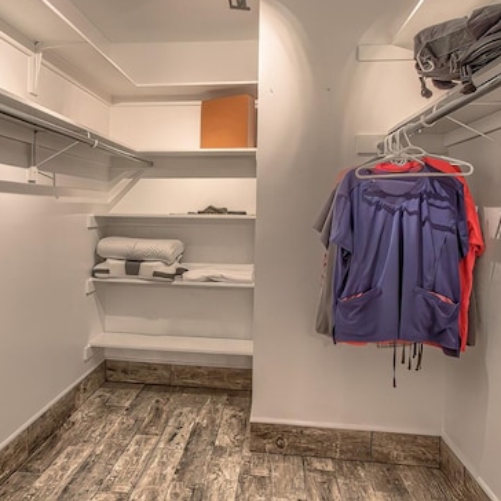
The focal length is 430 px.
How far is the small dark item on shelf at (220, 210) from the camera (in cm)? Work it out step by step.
Edge pixels: (194, 212), (246, 213)
Real size ≈ 36.7 cm
Size in the image = sqrt((246 - 194)^2 + (213 - 212)^2) = 52 px
Distance from the camera = focal length * real size / size in the image = 430 * 36.7 / 52 = 303.5 cm
